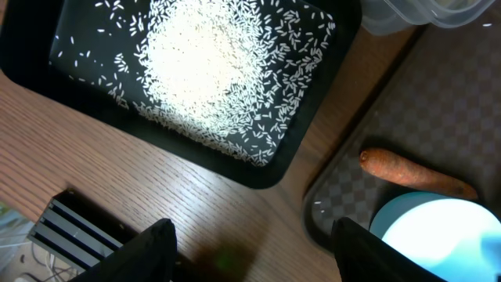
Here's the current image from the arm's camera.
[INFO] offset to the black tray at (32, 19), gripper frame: left by 19.7 cm / up by 7.1 cm / forward by 18.0 cm
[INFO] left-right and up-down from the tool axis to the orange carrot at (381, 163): right by 12.2 cm / down by 5.1 cm
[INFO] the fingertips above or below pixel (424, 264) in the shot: above
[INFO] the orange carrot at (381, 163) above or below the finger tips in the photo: above
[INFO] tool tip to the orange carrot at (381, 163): 18.9 cm
